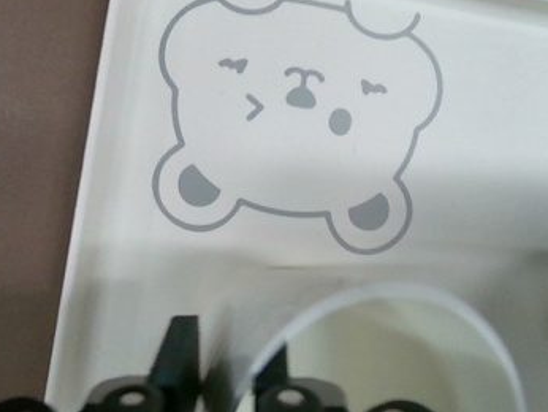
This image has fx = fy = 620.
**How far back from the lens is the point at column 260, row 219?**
219 millimetres.

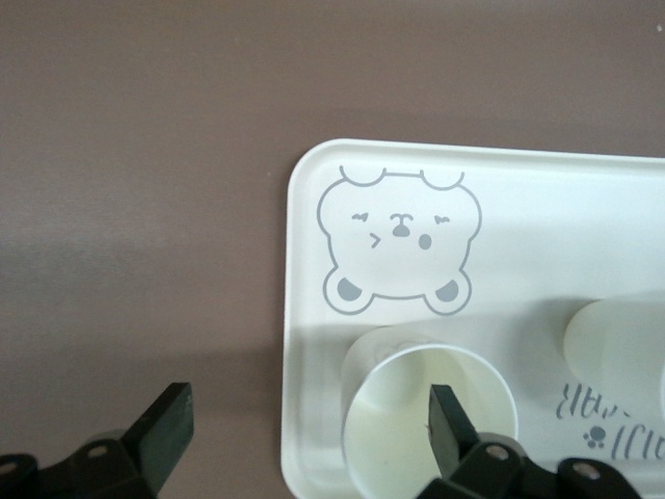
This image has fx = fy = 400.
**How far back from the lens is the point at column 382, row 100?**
249 millimetres.

